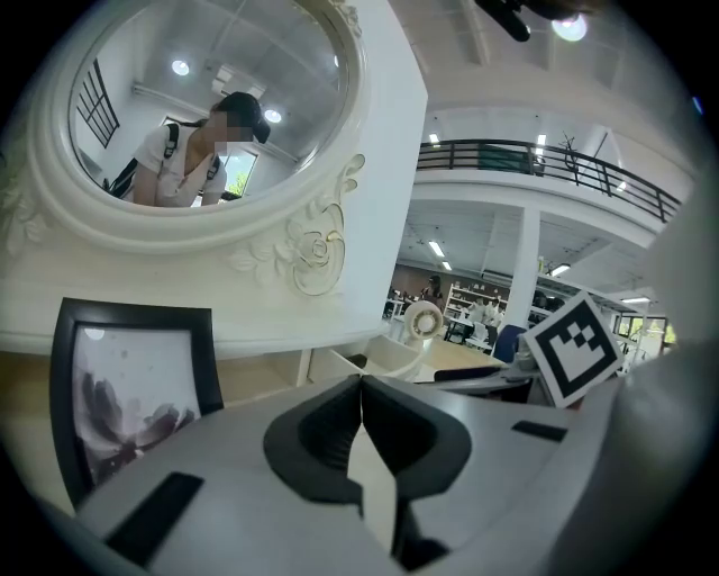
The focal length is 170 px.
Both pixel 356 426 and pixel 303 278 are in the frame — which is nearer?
pixel 356 426

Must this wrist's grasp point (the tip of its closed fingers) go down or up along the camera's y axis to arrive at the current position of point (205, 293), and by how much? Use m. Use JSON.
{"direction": "up", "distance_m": 0.048}

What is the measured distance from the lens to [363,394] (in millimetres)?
95

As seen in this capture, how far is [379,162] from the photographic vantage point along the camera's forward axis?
1.271 ft

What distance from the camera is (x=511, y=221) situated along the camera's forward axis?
242.1 centimetres

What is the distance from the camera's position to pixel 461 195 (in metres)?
2.52

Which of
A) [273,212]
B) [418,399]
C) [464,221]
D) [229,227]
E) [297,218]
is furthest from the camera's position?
[464,221]

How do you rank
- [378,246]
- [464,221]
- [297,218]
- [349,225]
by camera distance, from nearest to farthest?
[297,218] → [349,225] → [378,246] → [464,221]

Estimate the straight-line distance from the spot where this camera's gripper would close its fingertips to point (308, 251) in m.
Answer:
0.21

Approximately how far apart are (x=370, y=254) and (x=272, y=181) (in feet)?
1.01

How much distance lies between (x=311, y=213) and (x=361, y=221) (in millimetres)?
152

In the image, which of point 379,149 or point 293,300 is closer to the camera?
point 293,300

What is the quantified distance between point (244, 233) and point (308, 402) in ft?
0.68

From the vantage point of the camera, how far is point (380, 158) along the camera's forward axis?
0.39 meters

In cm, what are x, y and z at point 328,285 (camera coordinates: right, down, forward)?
(-6.1, -0.8, 33.1)

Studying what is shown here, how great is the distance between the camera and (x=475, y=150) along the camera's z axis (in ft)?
8.06

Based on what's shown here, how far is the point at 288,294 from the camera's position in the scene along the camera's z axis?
0.881 feet

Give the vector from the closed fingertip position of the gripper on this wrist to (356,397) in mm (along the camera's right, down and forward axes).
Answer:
(-10, 13, -16)

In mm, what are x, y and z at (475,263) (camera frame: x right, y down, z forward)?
(3461, -752, 4442)

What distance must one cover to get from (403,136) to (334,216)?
49.5 cm

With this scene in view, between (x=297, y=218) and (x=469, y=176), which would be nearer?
(x=297, y=218)

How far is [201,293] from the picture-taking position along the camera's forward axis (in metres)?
0.17

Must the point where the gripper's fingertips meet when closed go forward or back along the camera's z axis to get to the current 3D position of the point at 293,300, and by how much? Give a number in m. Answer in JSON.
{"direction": "forward", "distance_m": 0.171}

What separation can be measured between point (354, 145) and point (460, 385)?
0.41 meters

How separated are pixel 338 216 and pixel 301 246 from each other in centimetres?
10.2

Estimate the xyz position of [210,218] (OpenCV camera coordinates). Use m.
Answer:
(-0.167, -0.079, 0.145)

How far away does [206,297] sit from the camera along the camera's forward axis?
171 millimetres
